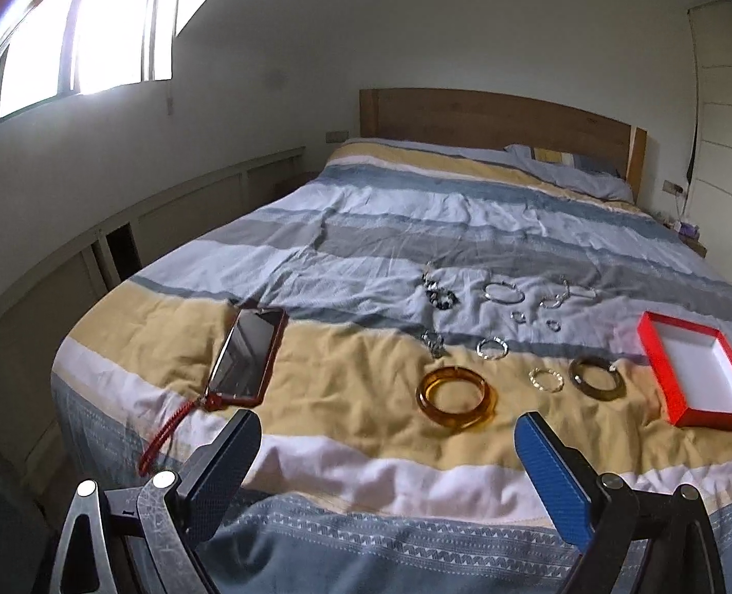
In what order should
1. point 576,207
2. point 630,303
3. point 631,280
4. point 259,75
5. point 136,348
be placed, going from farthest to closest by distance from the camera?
point 259,75, point 576,207, point 631,280, point 630,303, point 136,348

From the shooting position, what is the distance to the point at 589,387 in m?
0.285

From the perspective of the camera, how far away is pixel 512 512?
0.187 m

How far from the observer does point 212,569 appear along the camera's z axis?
15.3 cm

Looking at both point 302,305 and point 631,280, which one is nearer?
point 302,305

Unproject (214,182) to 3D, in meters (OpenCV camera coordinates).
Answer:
(-0.768, -0.589, 1.400)

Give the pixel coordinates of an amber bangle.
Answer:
(457, 396)

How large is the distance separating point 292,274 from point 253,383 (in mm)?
220

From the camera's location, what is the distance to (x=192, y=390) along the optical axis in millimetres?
326

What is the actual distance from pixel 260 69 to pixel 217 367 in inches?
72.39

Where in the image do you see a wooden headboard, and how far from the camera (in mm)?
(489,113), 1564 mm

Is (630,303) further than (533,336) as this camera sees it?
Yes

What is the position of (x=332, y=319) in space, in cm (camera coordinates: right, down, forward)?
(-4.5, 2.9, 42.4)

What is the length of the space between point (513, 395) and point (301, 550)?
0.806 feet

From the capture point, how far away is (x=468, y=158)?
1453 millimetres

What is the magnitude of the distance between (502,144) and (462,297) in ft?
5.333

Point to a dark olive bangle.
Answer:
(597, 377)

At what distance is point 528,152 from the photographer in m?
1.527

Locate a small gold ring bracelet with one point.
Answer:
(546, 380)

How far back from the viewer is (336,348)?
0.373m

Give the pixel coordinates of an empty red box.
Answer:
[697,369]

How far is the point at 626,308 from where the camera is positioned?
1.395ft
